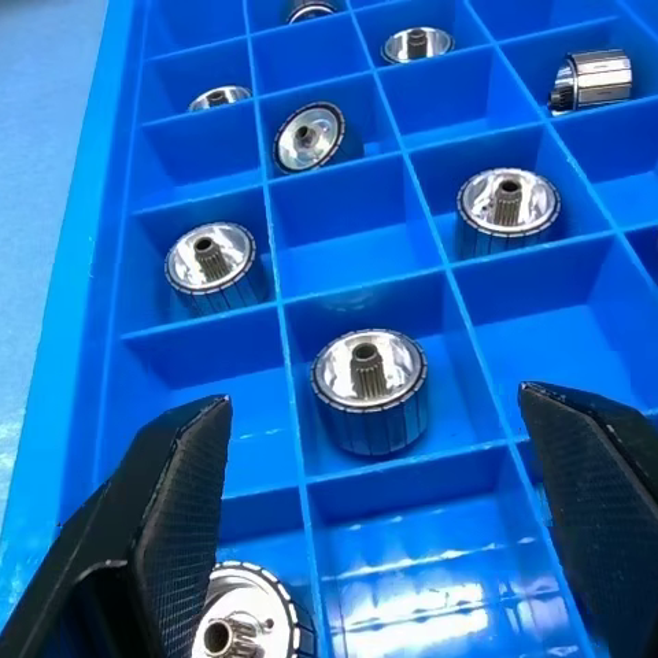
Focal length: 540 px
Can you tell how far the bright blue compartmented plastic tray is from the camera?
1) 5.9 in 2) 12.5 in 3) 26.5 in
1) 5.9 in
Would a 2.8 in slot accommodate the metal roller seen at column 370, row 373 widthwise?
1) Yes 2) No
1) Yes
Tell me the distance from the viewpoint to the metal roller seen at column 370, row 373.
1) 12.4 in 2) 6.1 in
2) 6.1 in
